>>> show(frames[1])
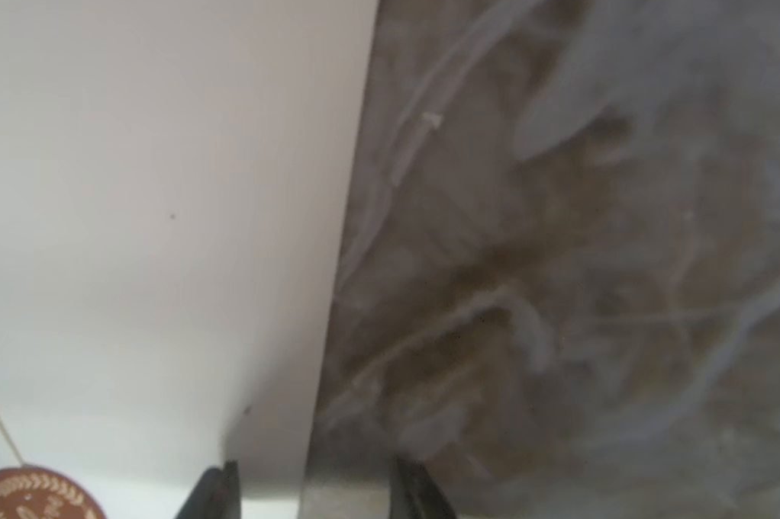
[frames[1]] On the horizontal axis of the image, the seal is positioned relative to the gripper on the left.
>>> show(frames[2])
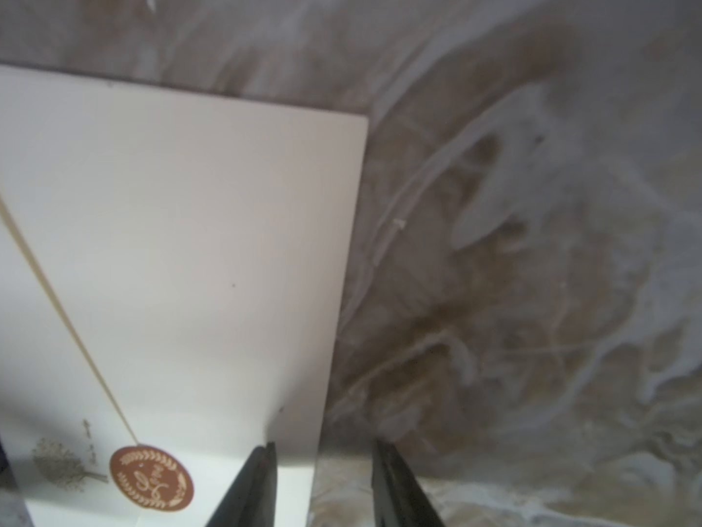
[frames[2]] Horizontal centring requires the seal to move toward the right.
